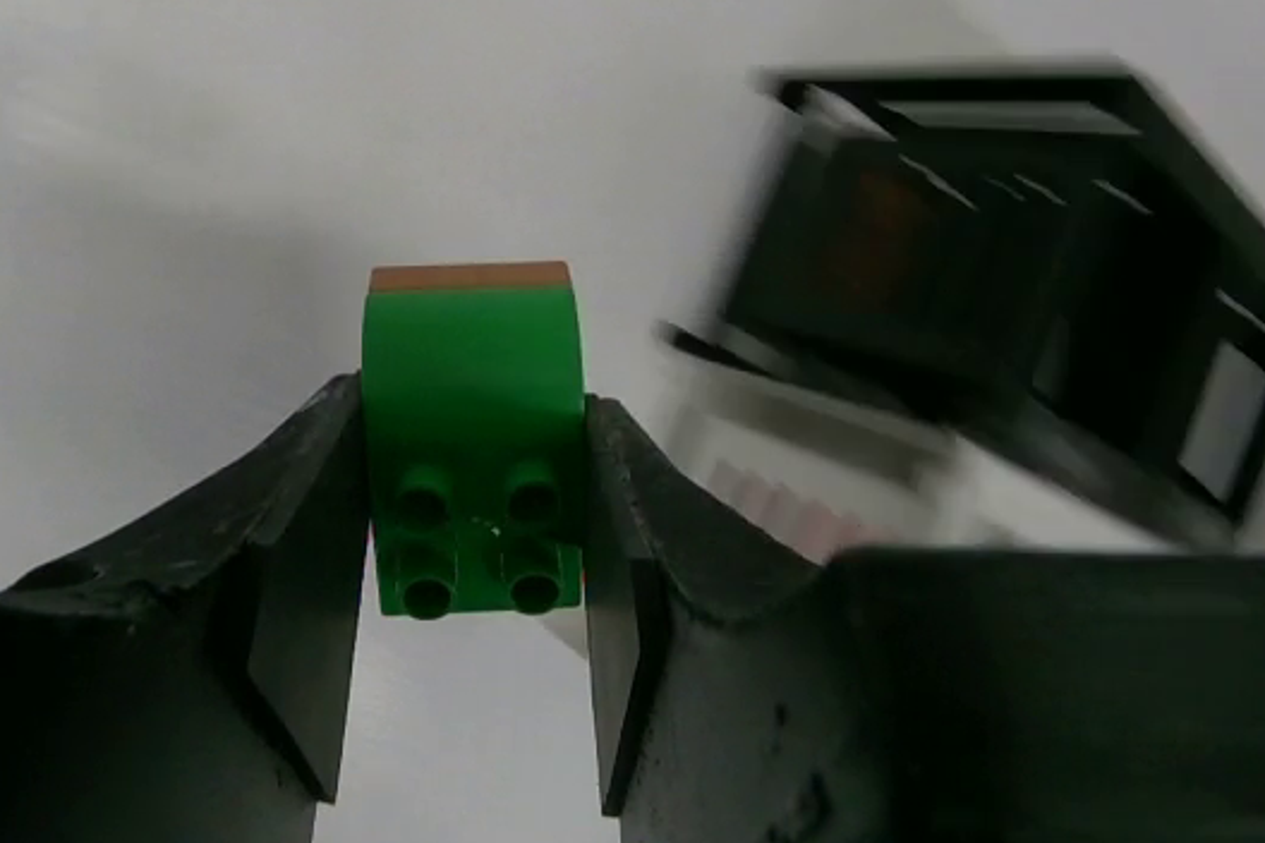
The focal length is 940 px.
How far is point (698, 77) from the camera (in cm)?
31.3
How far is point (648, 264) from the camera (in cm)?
31.7
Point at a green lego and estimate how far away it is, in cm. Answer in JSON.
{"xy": [470, 439], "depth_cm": 13.4}
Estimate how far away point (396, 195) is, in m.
0.268
